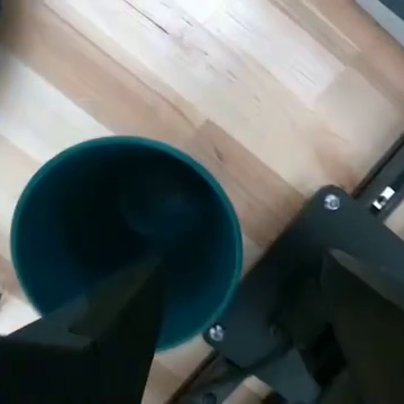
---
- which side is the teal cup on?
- left
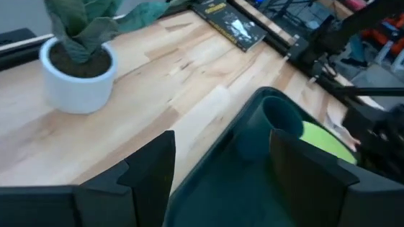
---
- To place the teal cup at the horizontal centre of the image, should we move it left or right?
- left
